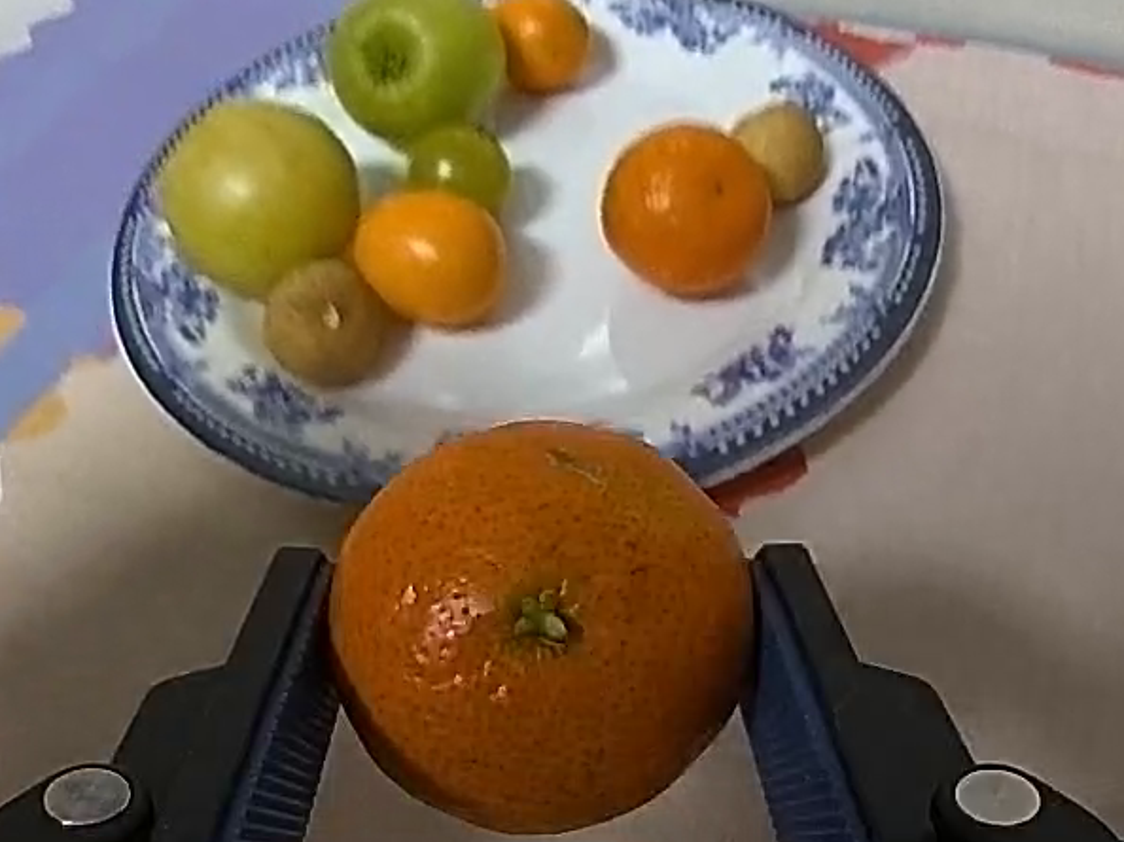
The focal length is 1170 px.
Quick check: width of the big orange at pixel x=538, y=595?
3.9 centimeters
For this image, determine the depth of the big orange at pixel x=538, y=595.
9.6 centimeters
